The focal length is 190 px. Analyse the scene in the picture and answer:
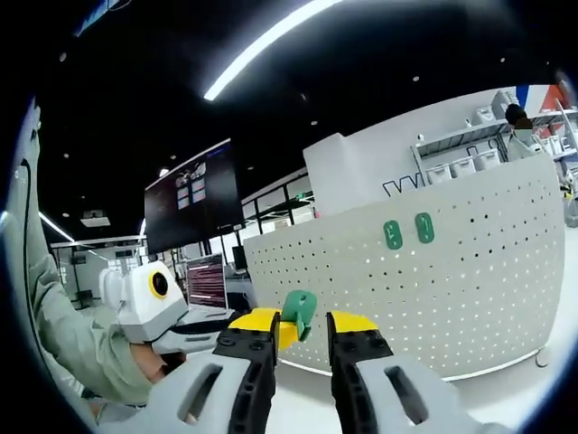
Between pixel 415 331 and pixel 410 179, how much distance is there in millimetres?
2563

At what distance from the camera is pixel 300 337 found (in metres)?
0.12

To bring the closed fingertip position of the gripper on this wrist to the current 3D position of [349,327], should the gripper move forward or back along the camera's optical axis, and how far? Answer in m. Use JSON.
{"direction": "back", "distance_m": 0.043}

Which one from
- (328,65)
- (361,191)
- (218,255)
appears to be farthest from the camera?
(361,191)

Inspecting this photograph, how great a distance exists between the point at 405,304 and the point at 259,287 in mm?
347

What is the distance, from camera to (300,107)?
2.32 meters

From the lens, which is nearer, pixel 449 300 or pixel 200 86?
pixel 449 300

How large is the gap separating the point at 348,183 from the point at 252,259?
8.076 ft

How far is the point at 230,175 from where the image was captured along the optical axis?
2.085ft

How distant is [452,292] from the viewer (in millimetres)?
204

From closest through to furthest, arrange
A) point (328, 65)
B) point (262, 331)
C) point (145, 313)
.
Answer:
point (262, 331)
point (145, 313)
point (328, 65)

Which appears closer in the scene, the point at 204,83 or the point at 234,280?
the point at 204,83

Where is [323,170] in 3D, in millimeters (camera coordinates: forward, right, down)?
(2930, 396, -820)

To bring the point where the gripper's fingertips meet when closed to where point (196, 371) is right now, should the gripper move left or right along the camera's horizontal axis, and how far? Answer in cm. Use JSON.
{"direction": "left", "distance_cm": 4.4}

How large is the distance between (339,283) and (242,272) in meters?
2.71

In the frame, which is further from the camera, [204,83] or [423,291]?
[204,83]

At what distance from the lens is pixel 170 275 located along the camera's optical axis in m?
0.16

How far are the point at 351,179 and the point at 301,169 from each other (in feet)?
5.04

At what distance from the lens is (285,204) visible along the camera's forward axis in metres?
4.35

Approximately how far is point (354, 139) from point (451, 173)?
5.408 ft

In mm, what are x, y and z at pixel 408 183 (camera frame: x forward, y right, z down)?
(2299, 1519, -544)

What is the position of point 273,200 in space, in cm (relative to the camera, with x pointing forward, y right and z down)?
(458.9, -61.6, -53.6)

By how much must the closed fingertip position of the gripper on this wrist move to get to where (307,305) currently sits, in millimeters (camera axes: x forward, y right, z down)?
(10, -5, 8)

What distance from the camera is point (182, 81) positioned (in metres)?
1.32

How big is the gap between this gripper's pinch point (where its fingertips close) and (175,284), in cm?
14.3

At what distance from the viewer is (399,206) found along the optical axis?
25.5 centimetres

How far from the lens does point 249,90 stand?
184.9 cm
